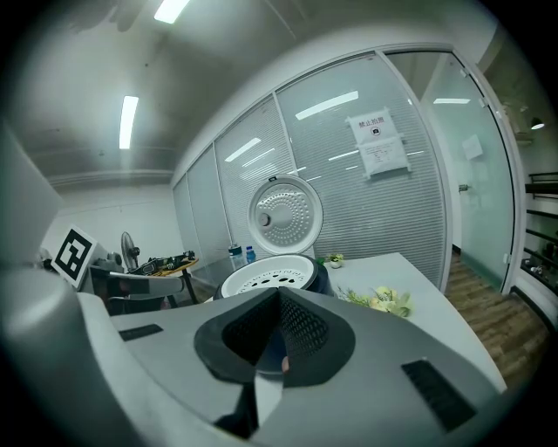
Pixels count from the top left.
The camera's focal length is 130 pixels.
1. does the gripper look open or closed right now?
i can't tell for sure, since its fingertips aren't clearly visible.
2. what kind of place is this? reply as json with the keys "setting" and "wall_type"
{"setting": "indoor room, like an office or lab", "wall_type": "glass partition with blinds"}
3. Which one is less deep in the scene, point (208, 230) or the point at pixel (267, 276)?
point at pixel (267, 276)
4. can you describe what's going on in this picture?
it's a wide fisheye view of an indoor room, with part of the gripper filling the foreground. ahead is a white table with a rice cooker whose lid is up, plus some yellowish flowers. behind it there's a glass partition with paper notices taped on, and a fan and another table off to the left.
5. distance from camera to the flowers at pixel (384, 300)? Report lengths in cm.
26.7
